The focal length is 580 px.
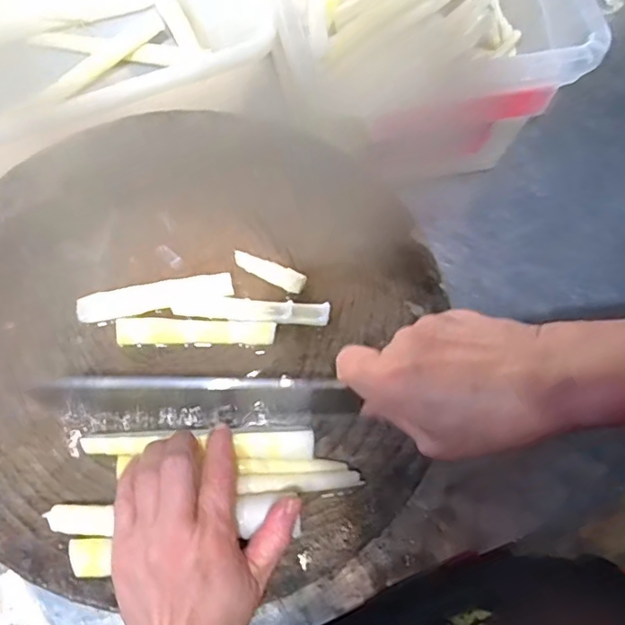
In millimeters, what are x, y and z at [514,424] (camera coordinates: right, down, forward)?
(94, 54, 287)

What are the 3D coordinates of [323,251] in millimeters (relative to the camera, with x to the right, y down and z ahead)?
(7, -48, 475)

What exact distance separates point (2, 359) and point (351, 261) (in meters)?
0.280

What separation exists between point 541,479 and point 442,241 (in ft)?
0.828

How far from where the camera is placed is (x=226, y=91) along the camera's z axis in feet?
1.751

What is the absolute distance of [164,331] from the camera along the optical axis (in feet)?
1.392

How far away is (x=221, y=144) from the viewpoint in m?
0.502

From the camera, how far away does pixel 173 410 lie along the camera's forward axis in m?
0.396

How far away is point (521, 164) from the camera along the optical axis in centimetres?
67.7

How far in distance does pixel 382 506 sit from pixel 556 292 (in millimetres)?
338

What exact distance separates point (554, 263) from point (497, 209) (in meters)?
0.081

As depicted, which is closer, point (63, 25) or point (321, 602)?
point (321, 602)

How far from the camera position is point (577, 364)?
0.284 metres

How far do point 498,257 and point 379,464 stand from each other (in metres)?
0.325

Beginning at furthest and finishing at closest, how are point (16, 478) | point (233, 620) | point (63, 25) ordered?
point (63, 25) → point (16, 478) → point (233, 620)

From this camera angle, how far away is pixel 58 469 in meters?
0.378

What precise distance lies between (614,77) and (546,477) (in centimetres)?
49.5

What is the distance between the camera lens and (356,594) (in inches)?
18.58

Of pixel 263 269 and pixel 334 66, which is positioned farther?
pixel 334 66

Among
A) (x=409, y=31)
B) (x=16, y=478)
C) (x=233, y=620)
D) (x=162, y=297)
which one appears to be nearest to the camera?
(x=233, y=620)

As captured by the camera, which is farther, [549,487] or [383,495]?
[549,487]

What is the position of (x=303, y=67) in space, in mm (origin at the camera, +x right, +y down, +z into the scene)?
(-10, -207, 508)

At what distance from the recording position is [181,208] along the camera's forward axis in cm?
47.4
